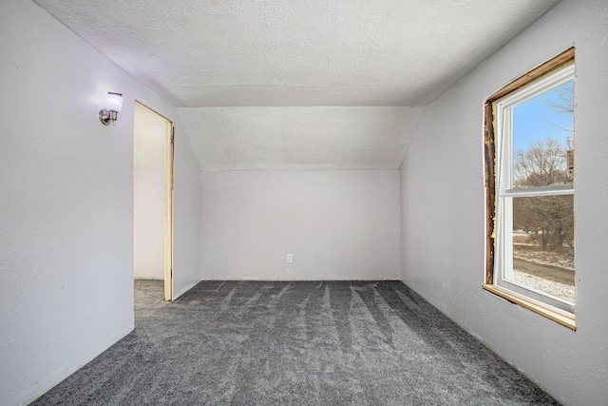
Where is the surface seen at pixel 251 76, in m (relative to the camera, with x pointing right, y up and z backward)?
(-0.44, 1.06, -2.59)

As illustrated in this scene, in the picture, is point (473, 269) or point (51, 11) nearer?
point (51, 11)

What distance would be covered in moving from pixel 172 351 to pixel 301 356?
0.93 metres

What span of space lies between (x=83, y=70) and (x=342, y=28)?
1716 mm

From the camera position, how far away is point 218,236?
4.42m

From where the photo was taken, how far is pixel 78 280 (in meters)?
1.99

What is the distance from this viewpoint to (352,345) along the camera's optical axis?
2289 millimetres

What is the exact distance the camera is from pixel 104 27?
6.13ft

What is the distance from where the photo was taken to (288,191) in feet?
14.6

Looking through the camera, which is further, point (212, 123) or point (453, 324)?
point (212, 123)

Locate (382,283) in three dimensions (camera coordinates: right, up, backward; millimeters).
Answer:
(1052, -1084, -4152)

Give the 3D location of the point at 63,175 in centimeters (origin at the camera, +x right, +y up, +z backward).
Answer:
(-147, 17, -189)

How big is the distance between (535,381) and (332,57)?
7.90ft

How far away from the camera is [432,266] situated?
10.5 ft

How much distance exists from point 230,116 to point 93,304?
235 cm

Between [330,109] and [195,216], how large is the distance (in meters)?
2.25

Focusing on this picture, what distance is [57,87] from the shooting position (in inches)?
72.9

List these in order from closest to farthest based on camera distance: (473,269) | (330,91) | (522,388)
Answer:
(522,388) → (473,269) → (330,91)

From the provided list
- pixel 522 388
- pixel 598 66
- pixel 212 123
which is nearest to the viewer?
pixel 598 66

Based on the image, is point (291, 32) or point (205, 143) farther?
point (205, 143)

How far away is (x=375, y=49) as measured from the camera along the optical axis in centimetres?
214

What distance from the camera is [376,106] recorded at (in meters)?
3.50

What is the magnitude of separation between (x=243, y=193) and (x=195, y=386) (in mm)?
2936
